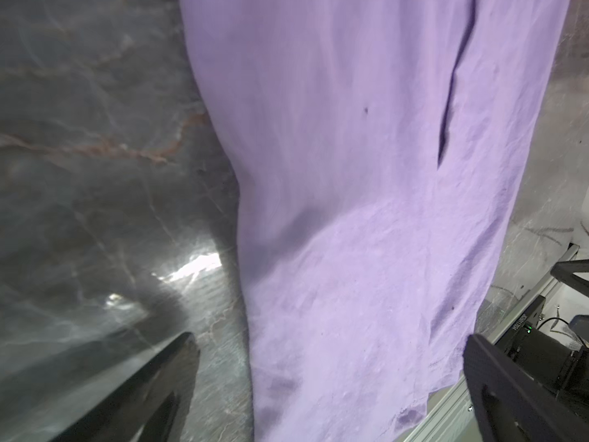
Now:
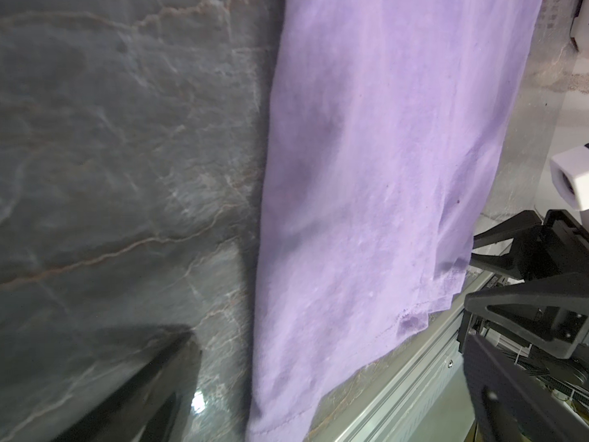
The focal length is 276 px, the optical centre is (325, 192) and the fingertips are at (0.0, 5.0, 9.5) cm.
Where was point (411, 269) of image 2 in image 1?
[402, 384]
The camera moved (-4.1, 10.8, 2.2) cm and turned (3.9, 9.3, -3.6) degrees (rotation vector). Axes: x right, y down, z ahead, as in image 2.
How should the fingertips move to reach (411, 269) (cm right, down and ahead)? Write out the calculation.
Same point in image 1: (402, 384)
Lens distortion: small
Without the rotation = (402, 384) rotated by (-3.9, -9.3, 3.6) degrees = (345, 410)
Disparity in y = 410 - 269 = 141 px
Pixels from centre = 410 - 192 = 218 px
Depth = (focal length * move down - pixels from centre * move ahead) / disparity = (276 * 10.8 - 218 * 2.2) / 141 = (2980.8 - 479.6) / 141 = 2501.2 / 141 = 17.7 cm
Right of the camera ≈ 5.5 cm
Down from the camera ≈ 4.6 cm
Offset = (right, down, depth) - fingertips = (5.5, 4.6, 17.7) - (0.0, 5.0, 9.5) = (5.5, -0.4, 8.2) cm
Would closing now pinch that exact spot? no
